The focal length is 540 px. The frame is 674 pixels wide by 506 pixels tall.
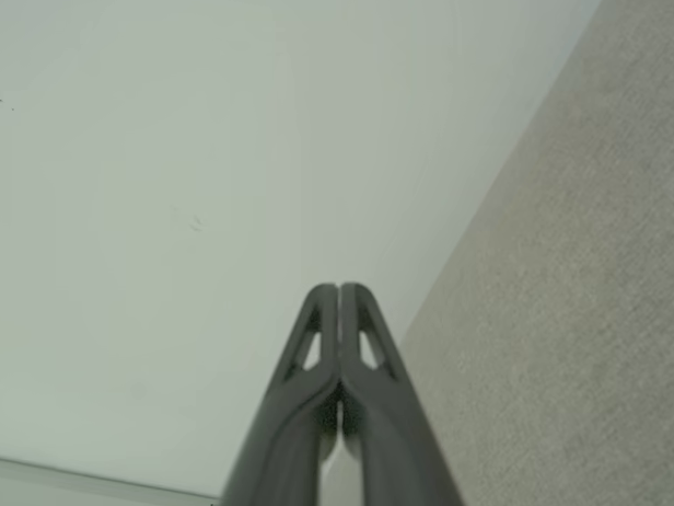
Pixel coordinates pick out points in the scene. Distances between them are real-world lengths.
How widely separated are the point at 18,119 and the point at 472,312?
55.4cm

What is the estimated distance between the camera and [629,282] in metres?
0.229

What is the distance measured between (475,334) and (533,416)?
0.101 meters

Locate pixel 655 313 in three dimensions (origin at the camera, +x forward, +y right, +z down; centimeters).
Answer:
(21.1, 12.6, 2.4)

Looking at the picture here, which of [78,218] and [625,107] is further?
[78,218]

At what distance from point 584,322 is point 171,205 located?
21.02 inches

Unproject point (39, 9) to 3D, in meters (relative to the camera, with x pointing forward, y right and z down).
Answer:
(0.550, -0.305, -0.251)

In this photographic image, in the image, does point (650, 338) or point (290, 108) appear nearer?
point (650, 338)

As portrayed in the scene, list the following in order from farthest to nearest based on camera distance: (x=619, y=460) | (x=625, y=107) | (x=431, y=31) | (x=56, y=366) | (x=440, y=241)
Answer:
(x=56, y=366)
(x=440, y=241)
(x=431, y=31)
(x=625, y=107)
(x=619, y=460)

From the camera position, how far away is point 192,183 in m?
0.649

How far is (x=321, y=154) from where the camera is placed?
0.620 metres

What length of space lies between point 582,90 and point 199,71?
399mm

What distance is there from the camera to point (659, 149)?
0.777 ft

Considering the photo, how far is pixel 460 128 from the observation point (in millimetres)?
597

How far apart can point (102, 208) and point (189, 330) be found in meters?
0.214

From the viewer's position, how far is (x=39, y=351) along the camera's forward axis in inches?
32.08

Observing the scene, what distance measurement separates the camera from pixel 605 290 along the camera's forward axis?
24.2 centimetres

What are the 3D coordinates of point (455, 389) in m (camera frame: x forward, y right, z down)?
(0.364, 0.081, 0.093)

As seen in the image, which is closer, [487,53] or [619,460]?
[619,460]

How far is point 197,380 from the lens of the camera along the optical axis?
838mm

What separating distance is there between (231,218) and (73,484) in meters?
0.681

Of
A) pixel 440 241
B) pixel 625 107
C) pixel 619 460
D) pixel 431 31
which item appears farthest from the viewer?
pixel 440 241

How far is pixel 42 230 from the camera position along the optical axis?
2.279ft
